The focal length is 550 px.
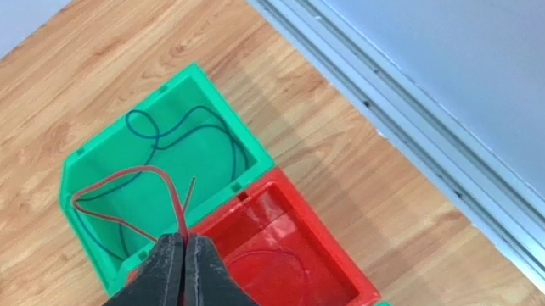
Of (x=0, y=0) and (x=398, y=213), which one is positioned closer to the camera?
(x=398, y=213)

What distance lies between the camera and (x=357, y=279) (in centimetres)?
37.8

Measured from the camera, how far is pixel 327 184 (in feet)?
1.604

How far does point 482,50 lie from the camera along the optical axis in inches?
16.80

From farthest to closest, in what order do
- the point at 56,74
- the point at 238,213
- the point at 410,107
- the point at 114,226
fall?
1. the point at 56,74
2. the point at 410,107
3. the point at 114,226
4. the point at 238,213

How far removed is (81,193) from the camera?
48.1 centimetres

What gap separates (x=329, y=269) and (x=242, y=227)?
7.8 cm

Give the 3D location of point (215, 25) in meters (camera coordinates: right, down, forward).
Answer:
(-0.061, -0.131, 0.571)

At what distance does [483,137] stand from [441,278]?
0.142 meters

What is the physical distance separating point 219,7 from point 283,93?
0.413 feet

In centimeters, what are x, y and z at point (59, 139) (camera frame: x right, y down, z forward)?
(-22.4, -1.5, 55.3)

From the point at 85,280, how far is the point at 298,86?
0.890 ft

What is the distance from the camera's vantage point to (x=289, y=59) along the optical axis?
1.775ft

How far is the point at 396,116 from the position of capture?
522 mm

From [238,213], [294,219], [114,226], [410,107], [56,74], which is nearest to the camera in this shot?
[238,213]

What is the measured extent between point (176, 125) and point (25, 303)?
0.227 metres

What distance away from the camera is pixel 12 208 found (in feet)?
1.747

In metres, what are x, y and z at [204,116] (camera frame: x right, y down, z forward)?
(-0.065, -0.034, 0.512)

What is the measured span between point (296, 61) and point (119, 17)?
0.209 meters

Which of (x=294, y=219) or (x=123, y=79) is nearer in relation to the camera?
(x=294, y=219)

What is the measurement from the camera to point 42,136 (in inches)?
21.97

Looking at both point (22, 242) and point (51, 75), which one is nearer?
point (22, 242)

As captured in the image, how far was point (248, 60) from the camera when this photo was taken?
21.58 inches
